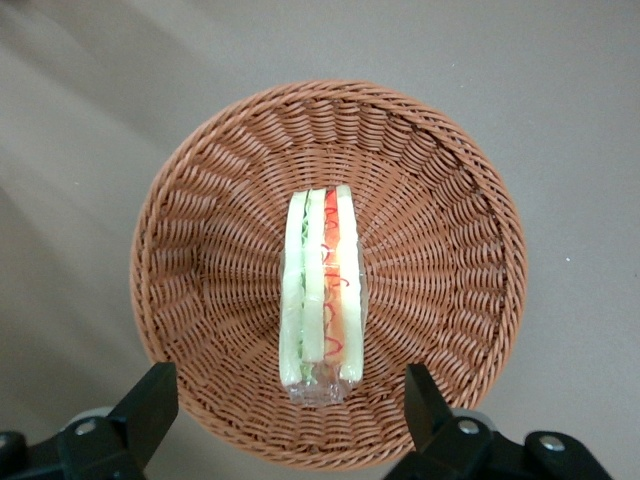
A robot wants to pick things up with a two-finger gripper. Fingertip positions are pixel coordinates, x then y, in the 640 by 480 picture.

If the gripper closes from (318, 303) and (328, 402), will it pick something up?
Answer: No

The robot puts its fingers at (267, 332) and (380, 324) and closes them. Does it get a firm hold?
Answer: Yes

